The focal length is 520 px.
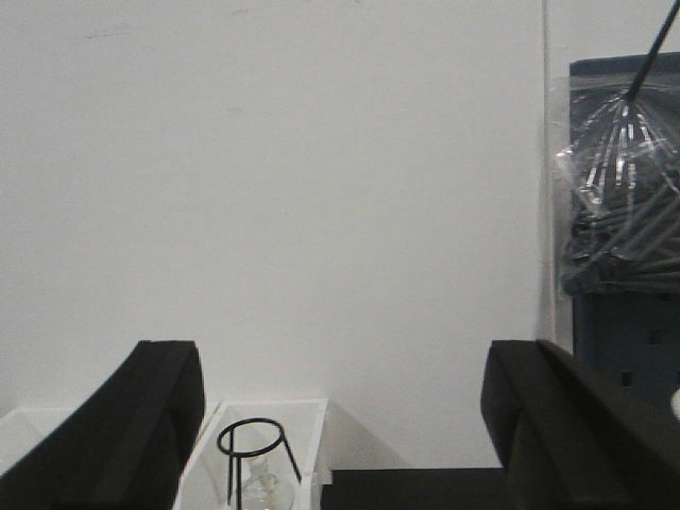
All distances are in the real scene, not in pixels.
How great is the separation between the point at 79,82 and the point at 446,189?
1.677 feet

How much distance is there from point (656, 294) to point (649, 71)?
273mm

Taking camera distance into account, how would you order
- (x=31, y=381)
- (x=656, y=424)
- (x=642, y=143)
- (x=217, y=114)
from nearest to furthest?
(x=656, y=424) < (x=642, y=143) < (x=217, y=114) < (x=31, y=381)

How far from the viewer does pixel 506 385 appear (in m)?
0.101

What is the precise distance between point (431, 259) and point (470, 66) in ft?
0.839

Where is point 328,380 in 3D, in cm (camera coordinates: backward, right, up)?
(-76.1, -1.6, -20.5)

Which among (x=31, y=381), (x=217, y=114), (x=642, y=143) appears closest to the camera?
(x=642, y=143)

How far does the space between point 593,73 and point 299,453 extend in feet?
2.010

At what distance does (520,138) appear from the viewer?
0.685m

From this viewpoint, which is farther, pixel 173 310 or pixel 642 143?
pixel 173 310

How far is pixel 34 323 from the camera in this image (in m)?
0.779

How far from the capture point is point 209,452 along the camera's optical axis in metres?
0.683

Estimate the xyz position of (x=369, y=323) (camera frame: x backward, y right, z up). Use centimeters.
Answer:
(-74.0, 4.1, -12.0)

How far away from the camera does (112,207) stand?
0.739m

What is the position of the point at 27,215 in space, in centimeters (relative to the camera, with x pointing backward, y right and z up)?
(-74.9, -44.1, 3.3)

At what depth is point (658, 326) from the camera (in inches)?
26.55

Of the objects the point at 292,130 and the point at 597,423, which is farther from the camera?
the point at 292,130

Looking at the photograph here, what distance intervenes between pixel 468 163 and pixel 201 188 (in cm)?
36.2

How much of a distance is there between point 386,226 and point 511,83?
0.243 metres

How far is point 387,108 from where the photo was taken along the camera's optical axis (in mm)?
690

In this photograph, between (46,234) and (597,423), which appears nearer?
(597,423)

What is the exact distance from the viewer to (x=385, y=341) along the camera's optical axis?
29.25 inches

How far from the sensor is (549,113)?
26.41 inches
